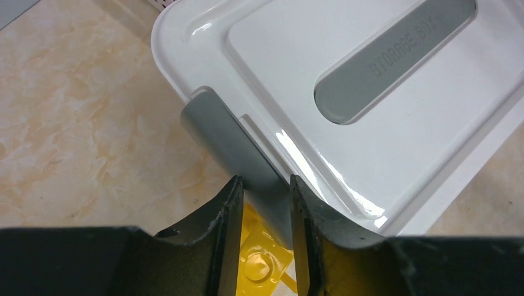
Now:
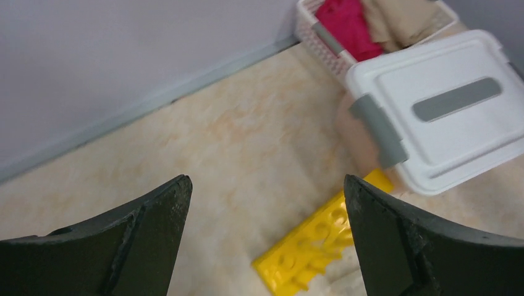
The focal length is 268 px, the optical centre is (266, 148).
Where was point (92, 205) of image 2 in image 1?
out of view
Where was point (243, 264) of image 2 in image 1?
out of view
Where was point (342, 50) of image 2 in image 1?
out of view
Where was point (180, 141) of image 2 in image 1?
out of view
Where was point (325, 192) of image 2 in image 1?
hidden
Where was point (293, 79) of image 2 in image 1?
[96, 47]
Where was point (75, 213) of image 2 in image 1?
out of view
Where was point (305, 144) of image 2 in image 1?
[148, 170]
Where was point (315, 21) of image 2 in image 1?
out of view
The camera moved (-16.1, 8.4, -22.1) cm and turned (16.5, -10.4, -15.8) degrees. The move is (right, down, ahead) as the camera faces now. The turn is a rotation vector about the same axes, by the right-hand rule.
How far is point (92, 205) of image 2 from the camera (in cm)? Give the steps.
Match in image 1: out of view, so can't triangulate
Estimated depth ≈ 43.0 cm
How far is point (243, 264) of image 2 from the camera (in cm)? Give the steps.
Match in image 1: out of view, so can't triangulate
Estimated depth ≈ 42.3 cm
